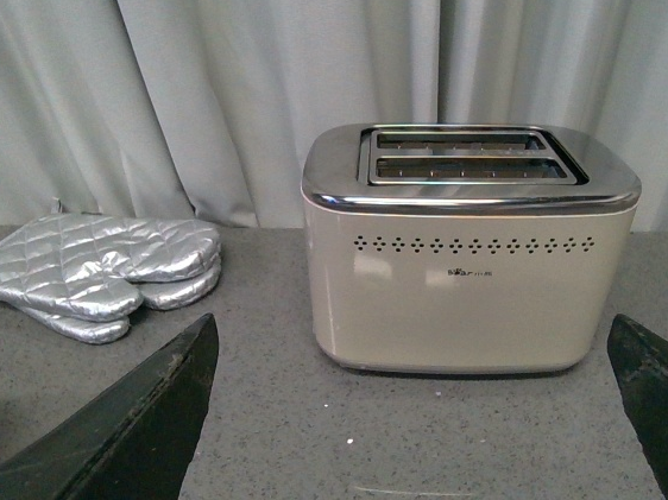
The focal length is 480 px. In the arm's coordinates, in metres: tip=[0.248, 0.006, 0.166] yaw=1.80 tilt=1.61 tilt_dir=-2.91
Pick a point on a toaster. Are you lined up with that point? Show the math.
Toaster: pixel (466, 244)
Going straight down, the gripper lands: below the picture
Offset right in the picture ~ 0.058 m
Offset up in the picture ~ 0.205 m
Picture right, in the arm's axes = (cos(yaw), sin(yaw)) = (cos(1.80), sin(1.80)) = (-0.227, 0.974)
Picture up, in the arm's axes = (-sin(yaw), cos(yaw)) = (-0.974, -0.227)
Move = offset right * picture right + offset up * picture up = 0.058 * (-0.227, 0.974) + 0.205 * (-0.974, -0.227) = (-0.213, 0.010) m
New position = tip + move = (0.248, 0.006) + (-0.213, 0.010) = (0.035, 0.016) m
Length of the move = sqrt((-0.213)**2 + 0.010**2) = 0.213 m
Lined up (within 0.02 m)? 0.213 >= 0.02, so no
